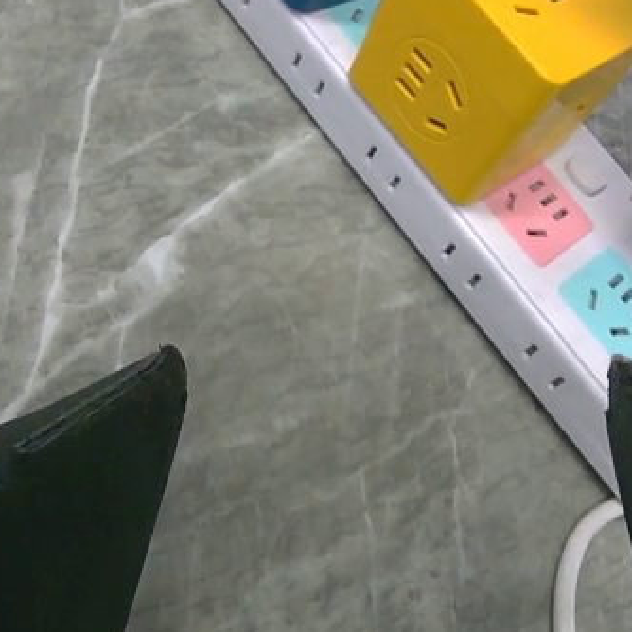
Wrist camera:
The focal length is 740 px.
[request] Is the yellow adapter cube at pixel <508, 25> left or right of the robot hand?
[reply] right
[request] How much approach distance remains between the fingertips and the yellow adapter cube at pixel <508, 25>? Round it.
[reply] about 9 centimeters
